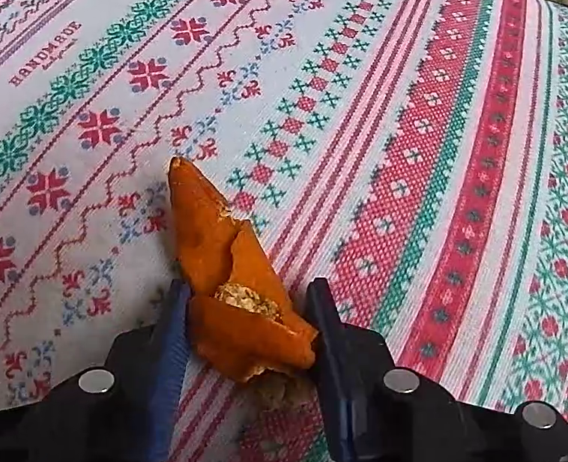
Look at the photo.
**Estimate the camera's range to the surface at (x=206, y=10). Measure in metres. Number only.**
0.188

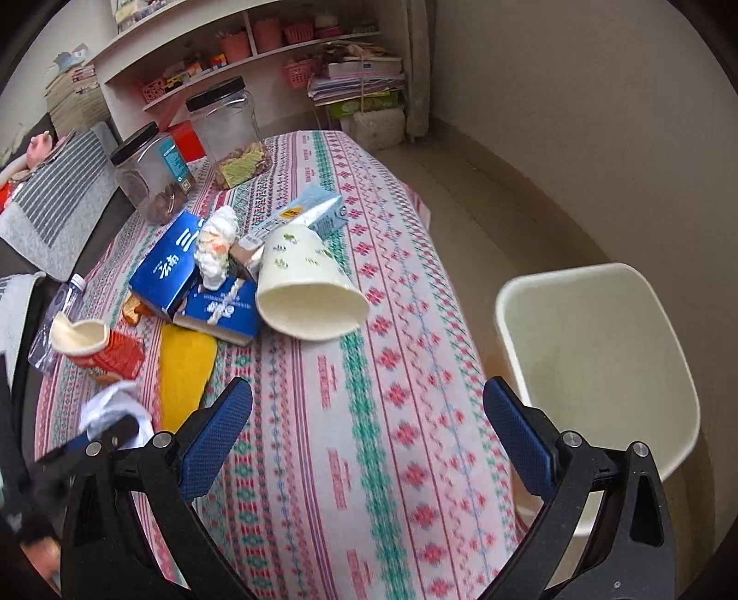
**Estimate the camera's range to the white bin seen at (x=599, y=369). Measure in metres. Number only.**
0.287

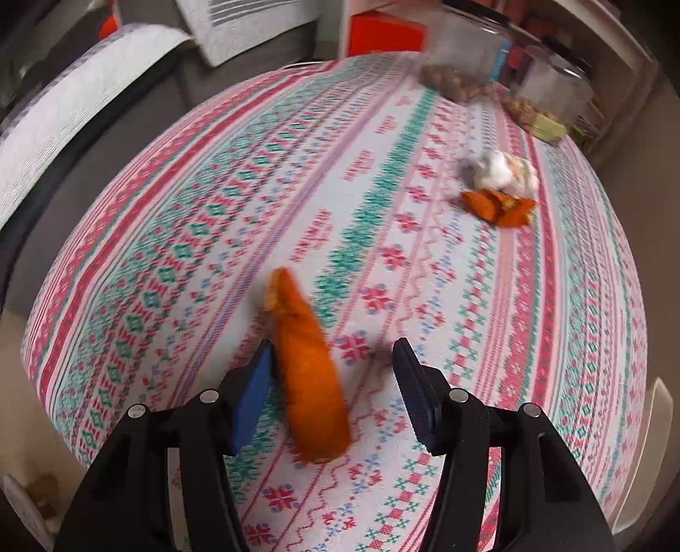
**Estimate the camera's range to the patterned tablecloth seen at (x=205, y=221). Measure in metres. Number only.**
0.151

